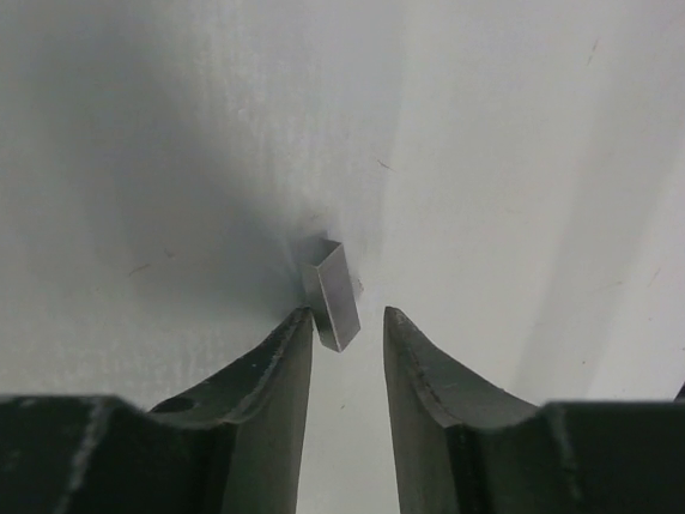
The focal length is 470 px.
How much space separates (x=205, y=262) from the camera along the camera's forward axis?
120 millimetres

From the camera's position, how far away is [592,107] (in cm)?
16.7

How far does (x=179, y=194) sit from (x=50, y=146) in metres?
0.027

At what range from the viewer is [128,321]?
4.56 inches

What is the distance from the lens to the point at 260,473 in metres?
0.073

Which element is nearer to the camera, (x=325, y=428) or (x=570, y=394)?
(x=325, y=428)

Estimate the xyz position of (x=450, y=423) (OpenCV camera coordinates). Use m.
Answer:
(0.014, 0.022, 0.061)

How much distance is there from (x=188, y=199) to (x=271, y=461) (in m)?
0.062

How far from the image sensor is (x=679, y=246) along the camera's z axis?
26.8 cm

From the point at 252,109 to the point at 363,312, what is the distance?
0.255 ft

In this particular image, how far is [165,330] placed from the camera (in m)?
0.122

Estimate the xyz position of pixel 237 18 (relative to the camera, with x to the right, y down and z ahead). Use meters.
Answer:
(-0.022, -0.049, 0.097)

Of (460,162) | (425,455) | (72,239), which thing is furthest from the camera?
(460,162)

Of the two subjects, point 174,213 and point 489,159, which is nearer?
point 174,213

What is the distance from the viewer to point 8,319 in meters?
0.102

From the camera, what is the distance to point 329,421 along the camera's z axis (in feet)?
0.577

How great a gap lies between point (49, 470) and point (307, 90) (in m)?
0.098

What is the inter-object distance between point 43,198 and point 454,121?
0.108 meters

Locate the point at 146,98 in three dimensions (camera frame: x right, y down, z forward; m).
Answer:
(-0.040, -0.032, 0.096)

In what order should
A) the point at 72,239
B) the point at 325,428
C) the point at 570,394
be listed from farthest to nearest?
1. the point at 570,394
2. the point at 325,428
3. the point at 72,239

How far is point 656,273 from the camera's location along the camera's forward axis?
26.8 cm

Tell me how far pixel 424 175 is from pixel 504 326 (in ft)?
0.321

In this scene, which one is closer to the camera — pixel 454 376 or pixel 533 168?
pixel 454 376
